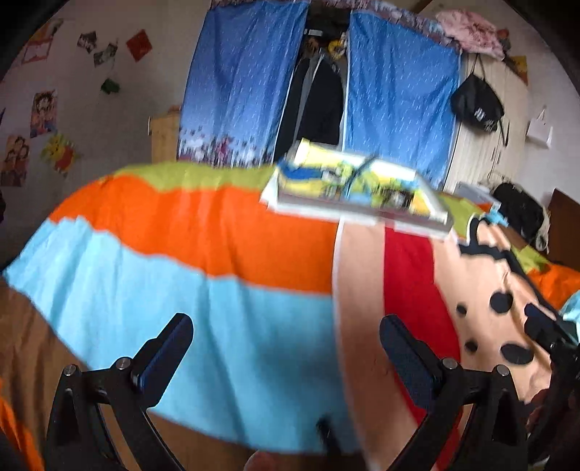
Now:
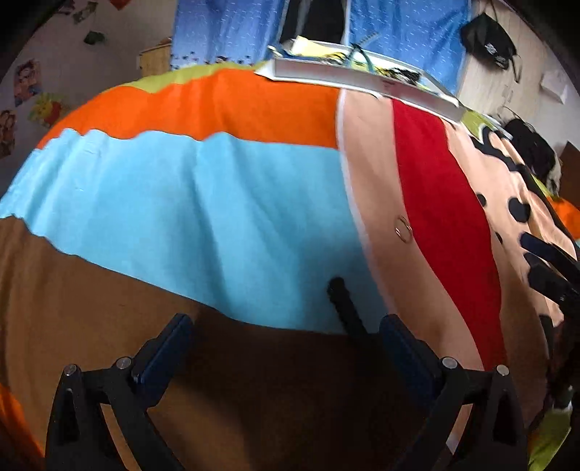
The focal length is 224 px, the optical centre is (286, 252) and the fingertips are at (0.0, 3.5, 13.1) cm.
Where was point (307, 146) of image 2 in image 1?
[305, 293]
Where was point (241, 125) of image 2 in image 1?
[247, 267]
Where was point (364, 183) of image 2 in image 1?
[352, 330]
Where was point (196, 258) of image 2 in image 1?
[219, 404]
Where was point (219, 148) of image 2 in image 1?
[229, 293]
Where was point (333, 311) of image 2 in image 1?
[319, 439]
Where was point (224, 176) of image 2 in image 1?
[235, 325]
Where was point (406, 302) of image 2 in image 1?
[375, 429]
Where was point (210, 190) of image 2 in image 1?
[224, 336]
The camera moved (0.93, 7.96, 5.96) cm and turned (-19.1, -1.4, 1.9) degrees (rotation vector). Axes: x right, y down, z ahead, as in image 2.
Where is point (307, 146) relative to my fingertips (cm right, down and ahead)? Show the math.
Match in image 1: (305, 293)
Lens distortion: too large to triangulate
Depth: about 24.0 cm
Right of the camera: about 2.5 cm
Down from the camera: about -12.4 cm
From the fingertips = (right, down, depth) - fingertips = (2.5, -12.4, 24.0) - (0.0, 3.5, 13.1) = (2.5, -15.9, 10.9) cm
If I closed now, would that point be between the fingertips? no
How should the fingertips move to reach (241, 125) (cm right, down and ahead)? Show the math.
Match in image 1: (247, 267)
Lens distortion: too large to triangulate
Depth: about 24.8 cm
Right of the camera: about -5.7 cm
Down from the camera: about -16.2 cm
From the fingertips = (right, down, depth) - fingertips = (-5.7, -16.2, 24.8) - (0.0, 3.5, 13.1) = (-5.7, -19.7, 11.7) cm
If I closed now, would that point be between the fingertips? no
